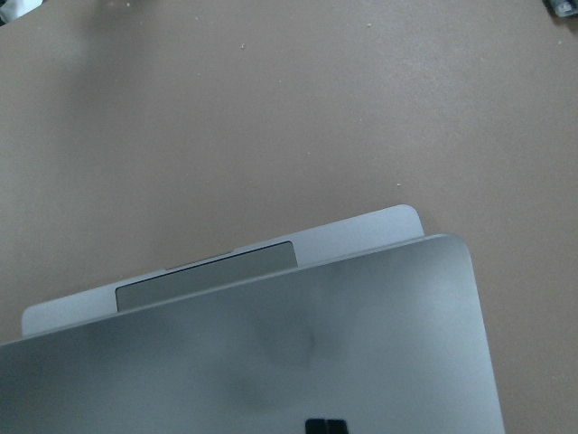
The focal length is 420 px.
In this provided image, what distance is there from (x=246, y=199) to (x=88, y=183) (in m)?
0.155

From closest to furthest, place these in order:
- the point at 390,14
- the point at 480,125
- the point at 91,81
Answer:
the point at 480,125 < the point at 390,14 < the point at 91,81

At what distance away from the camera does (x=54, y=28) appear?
0.429m

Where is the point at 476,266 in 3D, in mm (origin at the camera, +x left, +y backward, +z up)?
(-126, -280, -34)

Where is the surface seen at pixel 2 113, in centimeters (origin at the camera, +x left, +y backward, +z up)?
(29.4, -42.4, 10.4)

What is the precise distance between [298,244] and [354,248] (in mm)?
41

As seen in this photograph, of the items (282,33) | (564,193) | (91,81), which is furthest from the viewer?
(91,81)

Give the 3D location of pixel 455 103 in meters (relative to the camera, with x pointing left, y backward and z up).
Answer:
(-0.122, -0.304, 0.082)

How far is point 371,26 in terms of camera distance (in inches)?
13.13

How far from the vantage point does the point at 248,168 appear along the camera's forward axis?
0.338m

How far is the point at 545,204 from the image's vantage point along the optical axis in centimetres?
27.6

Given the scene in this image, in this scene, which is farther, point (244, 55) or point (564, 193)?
point (244, 55)

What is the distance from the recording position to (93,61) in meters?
0.406

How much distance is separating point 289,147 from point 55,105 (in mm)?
247

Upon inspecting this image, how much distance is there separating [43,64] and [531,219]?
18.24 inches

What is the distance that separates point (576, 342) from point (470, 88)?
7.23 inches

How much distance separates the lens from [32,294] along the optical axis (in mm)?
369

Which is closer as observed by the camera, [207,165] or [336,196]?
[336,196]

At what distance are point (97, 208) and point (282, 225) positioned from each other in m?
0.172

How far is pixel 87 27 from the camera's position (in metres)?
0.417

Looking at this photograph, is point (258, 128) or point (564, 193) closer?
point (564, 193)

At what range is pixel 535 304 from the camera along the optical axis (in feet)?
0.875

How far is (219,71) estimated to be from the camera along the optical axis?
363 millimetres
